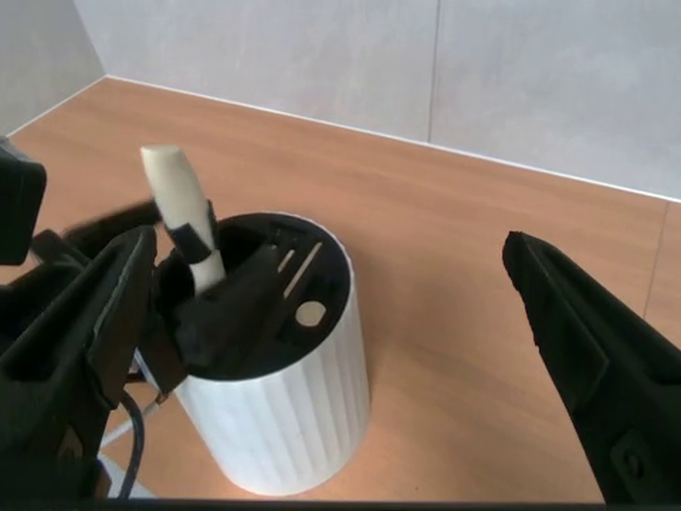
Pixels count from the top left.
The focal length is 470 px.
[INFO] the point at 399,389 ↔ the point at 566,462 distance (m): 0.156
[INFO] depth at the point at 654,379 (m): 0.081
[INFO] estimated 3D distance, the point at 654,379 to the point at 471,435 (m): 0.396
